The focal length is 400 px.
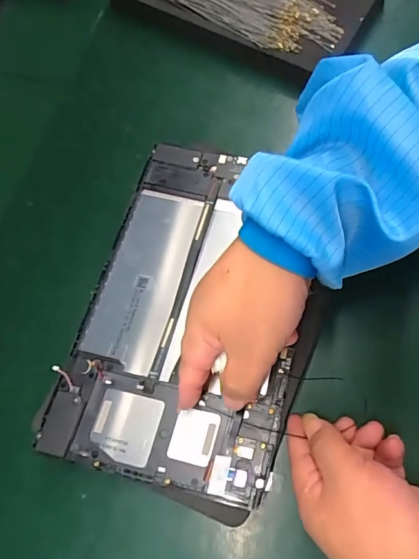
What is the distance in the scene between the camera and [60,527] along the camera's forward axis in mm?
289

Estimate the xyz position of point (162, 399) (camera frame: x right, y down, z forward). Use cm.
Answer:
(-2.6, 8.0, 27.7)

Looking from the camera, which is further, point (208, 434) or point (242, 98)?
point (242, 98)

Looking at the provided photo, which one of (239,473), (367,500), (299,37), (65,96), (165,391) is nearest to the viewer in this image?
(367,500)

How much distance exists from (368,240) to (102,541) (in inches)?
10.20

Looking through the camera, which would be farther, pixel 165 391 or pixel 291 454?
pixel 165 391

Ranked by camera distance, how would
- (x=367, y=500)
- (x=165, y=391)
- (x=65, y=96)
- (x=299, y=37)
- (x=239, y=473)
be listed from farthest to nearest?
1. (x=65, y=96)
2. (x=299, y=37)
3. (x=165, y=391)
4. (x=239, y=473)
5. (x=367, y=500)

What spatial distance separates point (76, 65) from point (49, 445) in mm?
348

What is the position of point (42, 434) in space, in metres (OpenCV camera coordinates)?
(-0.100, 0.100, 0.283)

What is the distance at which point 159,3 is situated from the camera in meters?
0.414

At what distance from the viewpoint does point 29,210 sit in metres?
0.381

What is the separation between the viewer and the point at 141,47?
1.339 ft

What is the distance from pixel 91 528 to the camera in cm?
28.6

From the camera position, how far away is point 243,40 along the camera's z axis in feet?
1.239

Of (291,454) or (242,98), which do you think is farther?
(242,98)

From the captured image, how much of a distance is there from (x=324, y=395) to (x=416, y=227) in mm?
152

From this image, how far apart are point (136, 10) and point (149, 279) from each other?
0.290m

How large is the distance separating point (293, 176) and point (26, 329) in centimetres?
24.9

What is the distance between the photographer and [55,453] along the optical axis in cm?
27.6

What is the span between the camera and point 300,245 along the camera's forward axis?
190mm

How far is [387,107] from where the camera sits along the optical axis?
178mm

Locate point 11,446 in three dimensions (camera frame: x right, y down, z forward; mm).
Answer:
(-129, 117, 311)

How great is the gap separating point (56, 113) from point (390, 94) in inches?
12.62
